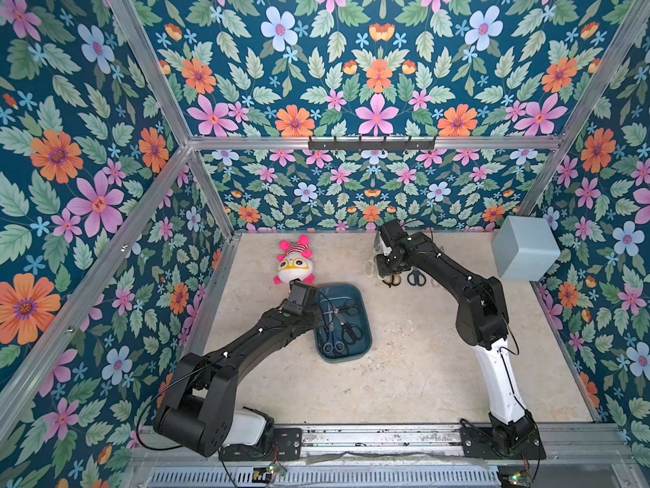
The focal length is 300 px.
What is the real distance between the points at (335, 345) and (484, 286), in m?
0.476
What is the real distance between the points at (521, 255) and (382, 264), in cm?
46.2
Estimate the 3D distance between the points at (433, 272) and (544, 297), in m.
0.649
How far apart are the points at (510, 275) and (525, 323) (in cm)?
16.9
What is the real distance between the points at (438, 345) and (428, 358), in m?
0.056
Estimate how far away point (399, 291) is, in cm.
105.1
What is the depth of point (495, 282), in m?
0.610
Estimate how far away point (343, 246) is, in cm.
118.9
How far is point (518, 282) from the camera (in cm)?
107.8
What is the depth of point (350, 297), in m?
0.997
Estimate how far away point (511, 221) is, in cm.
104.3
